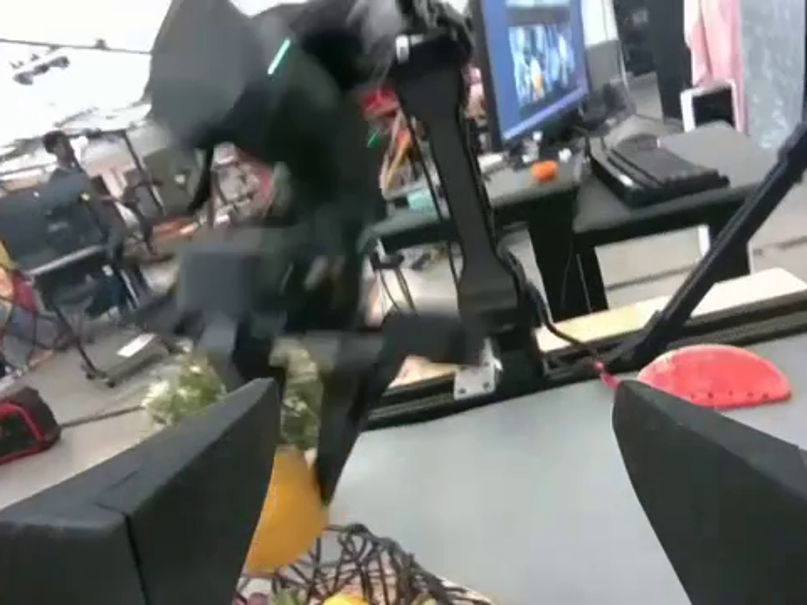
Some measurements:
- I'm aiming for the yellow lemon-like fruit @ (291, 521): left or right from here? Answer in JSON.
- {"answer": "left"}
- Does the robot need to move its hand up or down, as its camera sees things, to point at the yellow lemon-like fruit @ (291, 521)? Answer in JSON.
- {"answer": "down"}
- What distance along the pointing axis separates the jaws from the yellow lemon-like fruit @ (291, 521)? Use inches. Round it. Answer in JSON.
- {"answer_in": 4}
